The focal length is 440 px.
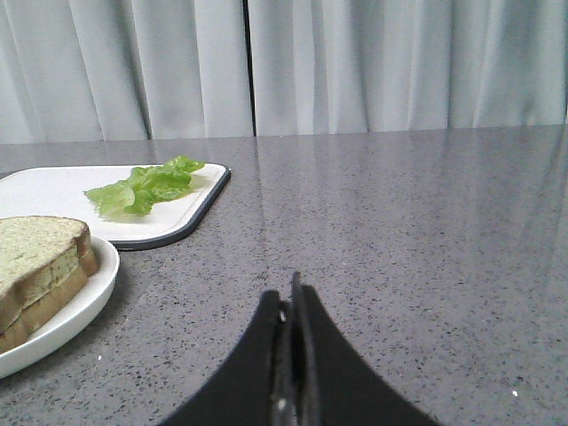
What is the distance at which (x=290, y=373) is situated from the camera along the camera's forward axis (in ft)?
0.314

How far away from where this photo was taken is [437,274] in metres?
0.325

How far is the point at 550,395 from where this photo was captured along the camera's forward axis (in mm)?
217

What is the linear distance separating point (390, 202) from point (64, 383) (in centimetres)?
33.4

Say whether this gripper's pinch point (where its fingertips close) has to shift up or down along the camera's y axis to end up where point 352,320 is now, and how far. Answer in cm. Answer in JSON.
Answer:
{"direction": "down", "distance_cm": 4.3}

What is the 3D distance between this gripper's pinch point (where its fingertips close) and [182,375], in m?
0.153

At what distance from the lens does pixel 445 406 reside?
21.5cm

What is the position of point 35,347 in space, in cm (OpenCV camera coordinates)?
(-13.6, 8.0, 24.5)

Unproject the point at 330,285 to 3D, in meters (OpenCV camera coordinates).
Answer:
(0.036, 0.060, 0.319)

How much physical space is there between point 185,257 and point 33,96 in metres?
0.608

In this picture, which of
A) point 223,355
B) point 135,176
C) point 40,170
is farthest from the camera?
point 40,170

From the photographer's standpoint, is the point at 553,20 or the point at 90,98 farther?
the point at 90,98

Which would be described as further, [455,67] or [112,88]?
[112,88]

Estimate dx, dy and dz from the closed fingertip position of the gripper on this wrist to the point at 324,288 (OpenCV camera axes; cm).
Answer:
(2.8, 3.0, 19.9)

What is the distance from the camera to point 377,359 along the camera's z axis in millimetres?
246

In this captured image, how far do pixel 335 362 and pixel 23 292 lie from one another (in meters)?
0.259

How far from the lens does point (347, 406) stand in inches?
2.55

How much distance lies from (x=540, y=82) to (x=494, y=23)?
128 mm

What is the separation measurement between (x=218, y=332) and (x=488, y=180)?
376mm

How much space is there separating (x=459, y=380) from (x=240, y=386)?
0.197 metres

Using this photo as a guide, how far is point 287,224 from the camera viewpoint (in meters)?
0.420

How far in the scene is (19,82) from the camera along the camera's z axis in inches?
30.94

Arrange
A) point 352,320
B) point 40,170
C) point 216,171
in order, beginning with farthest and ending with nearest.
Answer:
point 40,170
point 216,171
point 352,320

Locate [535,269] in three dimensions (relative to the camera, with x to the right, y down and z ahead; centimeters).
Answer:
(18.7, 4.9, 32.5)

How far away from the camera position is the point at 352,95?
74.2 cm

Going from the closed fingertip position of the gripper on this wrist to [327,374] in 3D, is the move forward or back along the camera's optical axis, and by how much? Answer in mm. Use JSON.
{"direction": "back", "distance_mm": 43}

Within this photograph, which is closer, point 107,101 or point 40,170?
point 40,170
